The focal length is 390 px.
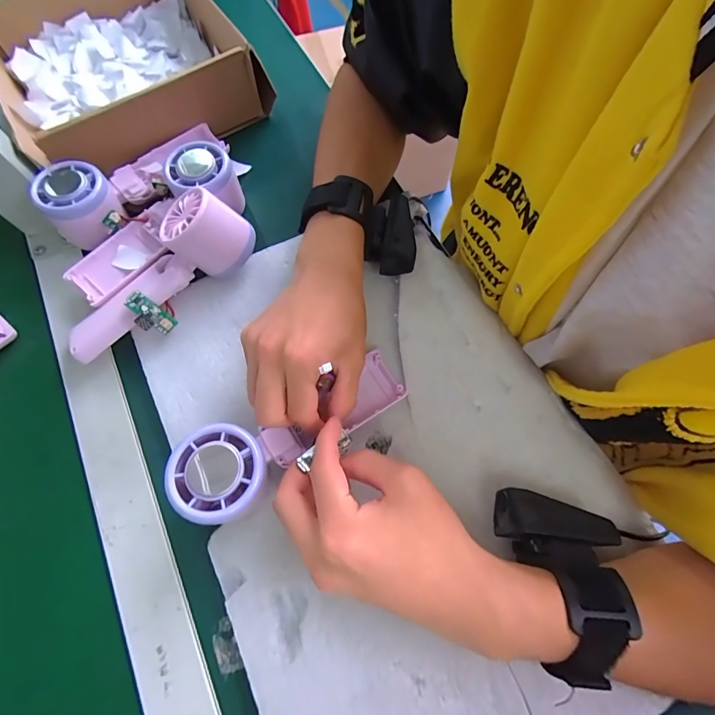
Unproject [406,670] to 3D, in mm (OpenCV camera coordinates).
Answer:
(30, 190, 254)

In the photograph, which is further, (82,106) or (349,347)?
(82,106)

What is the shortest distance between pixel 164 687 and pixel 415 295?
0.312m

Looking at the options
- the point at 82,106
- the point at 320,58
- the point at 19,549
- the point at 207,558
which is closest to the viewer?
the point at 207,558

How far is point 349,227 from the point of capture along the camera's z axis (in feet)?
0.938

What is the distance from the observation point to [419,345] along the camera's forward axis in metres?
0.307

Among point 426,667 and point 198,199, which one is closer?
point 426,667

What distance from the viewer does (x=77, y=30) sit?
1.276 feet

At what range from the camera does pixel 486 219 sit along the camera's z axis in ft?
0.897

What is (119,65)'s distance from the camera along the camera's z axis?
38.5 centimetres

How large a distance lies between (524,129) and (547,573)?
248 mm

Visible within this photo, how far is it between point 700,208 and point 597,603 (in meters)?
0.196

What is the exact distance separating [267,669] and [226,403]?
6.71 inches

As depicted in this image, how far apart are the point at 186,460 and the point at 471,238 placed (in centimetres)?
24.8

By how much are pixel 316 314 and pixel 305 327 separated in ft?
0.042

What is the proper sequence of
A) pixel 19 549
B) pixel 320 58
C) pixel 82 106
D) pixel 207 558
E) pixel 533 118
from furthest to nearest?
pixel 320 58, pixel 19 549, pixel 82 106, pixel 207 558, pixel 533 118

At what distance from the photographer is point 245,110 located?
38.8cm

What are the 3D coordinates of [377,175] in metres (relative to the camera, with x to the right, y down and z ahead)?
(0.018, -0.166, 0.346)

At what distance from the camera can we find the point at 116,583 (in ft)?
0.910

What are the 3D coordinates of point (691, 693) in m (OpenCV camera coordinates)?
(0.173, 0.173, 0.215)

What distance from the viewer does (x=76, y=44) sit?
0.390m

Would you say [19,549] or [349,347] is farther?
[19,549]

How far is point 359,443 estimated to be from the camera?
0.994ft
